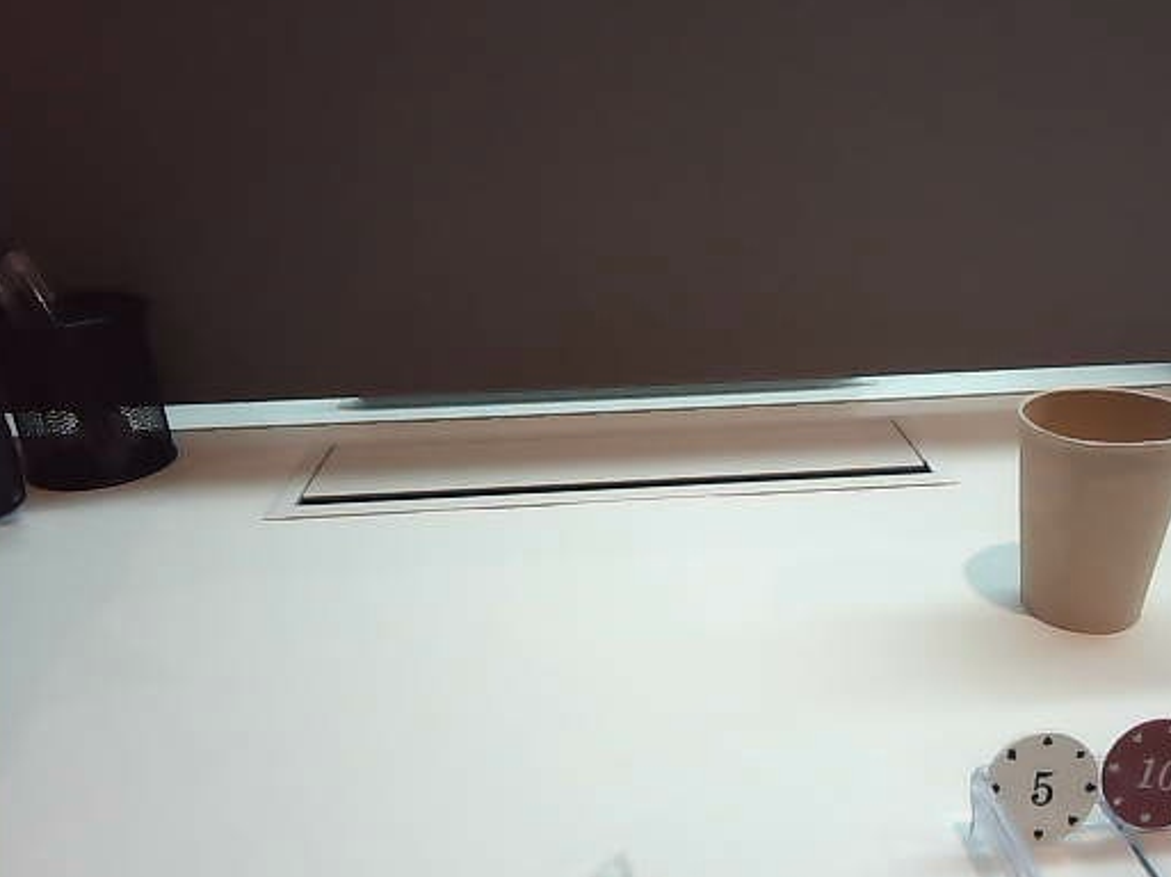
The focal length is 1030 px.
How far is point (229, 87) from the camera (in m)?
0.602
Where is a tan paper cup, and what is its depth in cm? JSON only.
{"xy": [1103, 453], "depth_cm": 41.4}
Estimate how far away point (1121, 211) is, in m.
0.694
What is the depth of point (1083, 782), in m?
0.336
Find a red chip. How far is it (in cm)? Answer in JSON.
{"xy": [1158, 768], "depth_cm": 33.8}
